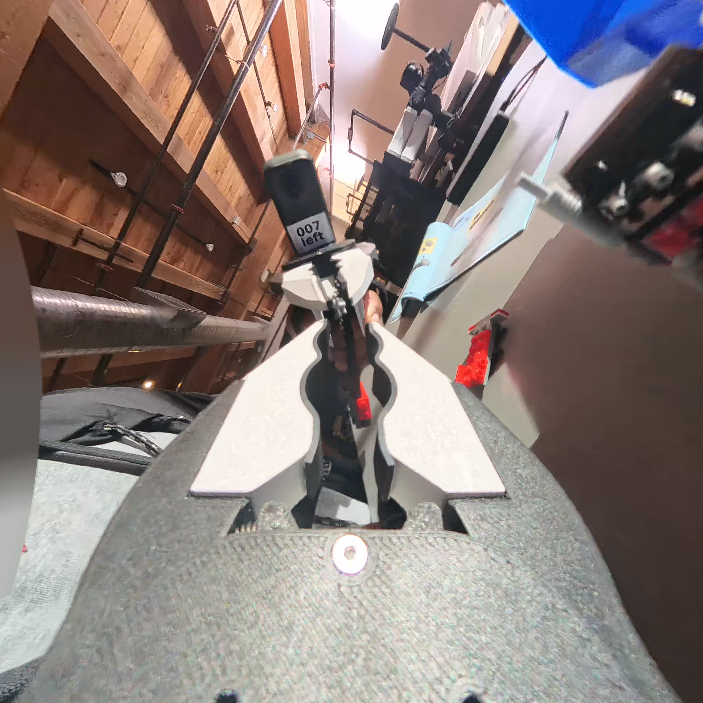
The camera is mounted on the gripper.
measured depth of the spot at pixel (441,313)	33 cm
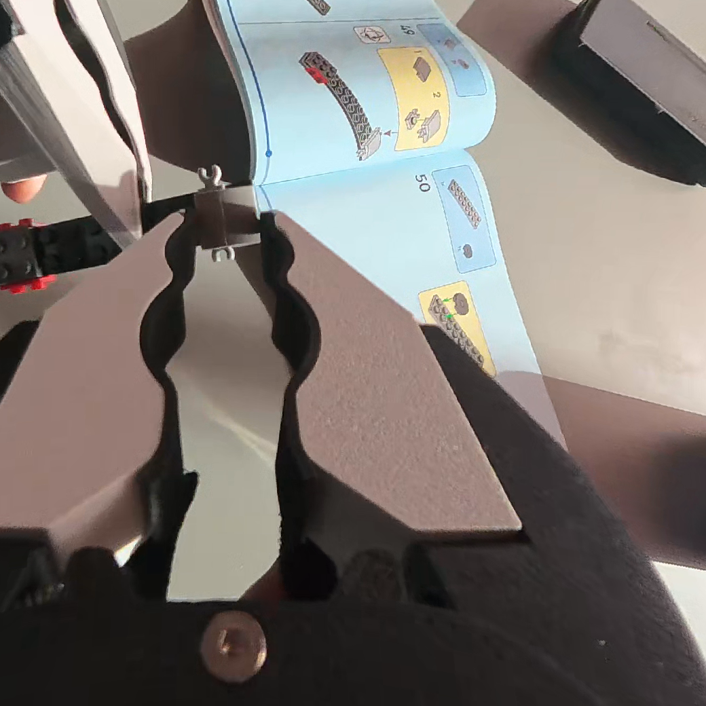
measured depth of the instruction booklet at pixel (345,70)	25 cm
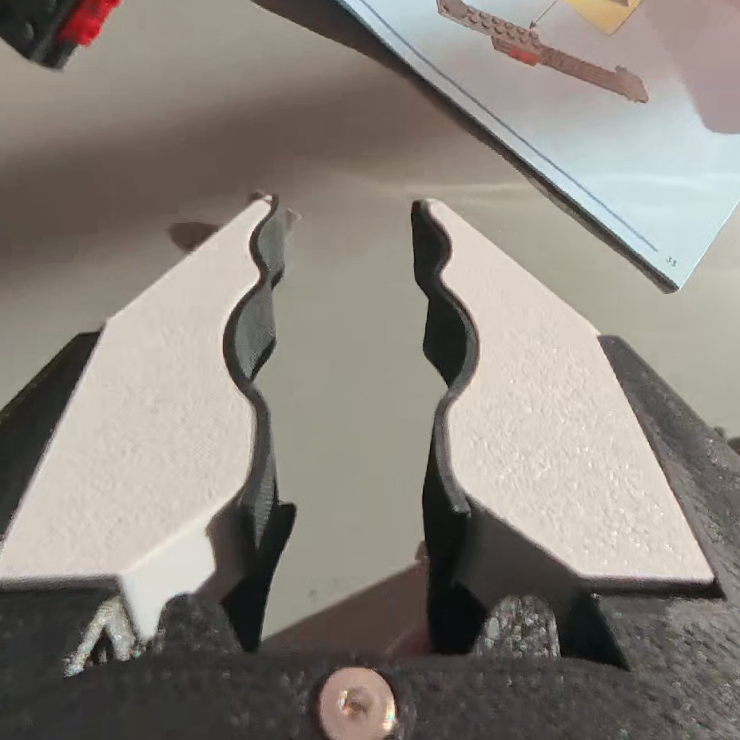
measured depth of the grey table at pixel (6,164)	19 cm
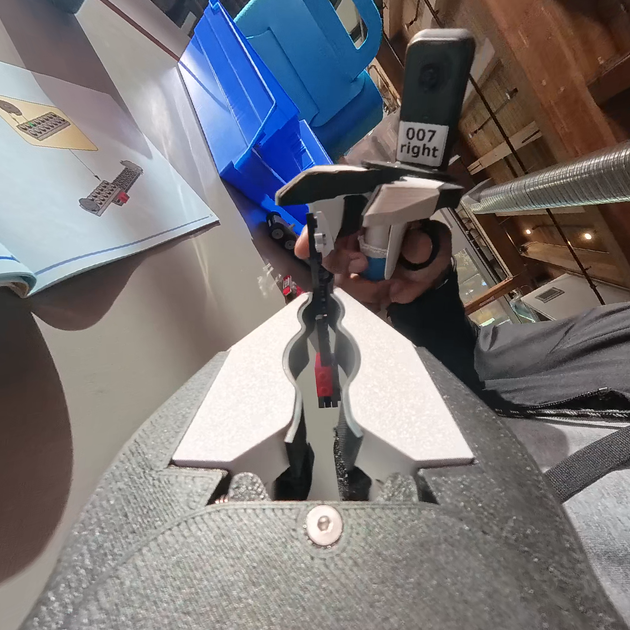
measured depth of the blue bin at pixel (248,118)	34 cm
